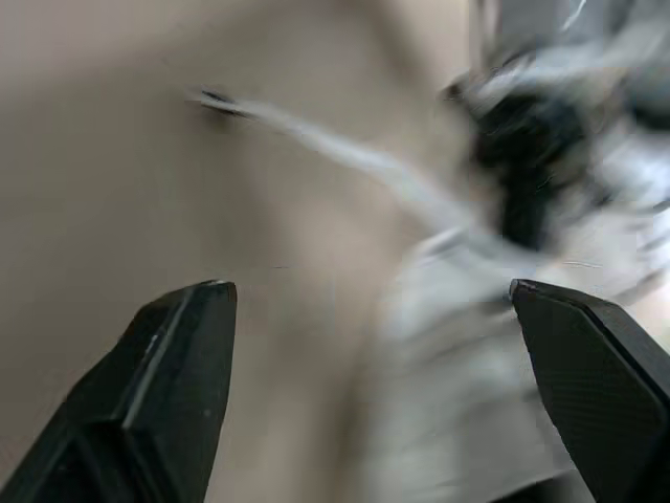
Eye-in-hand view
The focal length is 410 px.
**How far is the surface at column 213, row 408 from me, looking through this camera? [cm] Leave out the unit.**
7.7

**Nearer to camera: the surface at column 363, row 356, or the surface at column 555, row 58?**
surface at column 363, row 356

**What depth does the camera see the surface at column 304, row 222 at? [cm] Leave out the unit.**
15.4

**Please report the distance between the lens and the surface at column 367, row 36. [cm] Leave out the unit.**
24.9

**Estimate the camera's range to the surface at column 316, row 258. [cm] Leave out the unit.**
15.2

**Less than 30 centimetres between the lens and the surface at column 311, row 336? Return a boolean.**
true

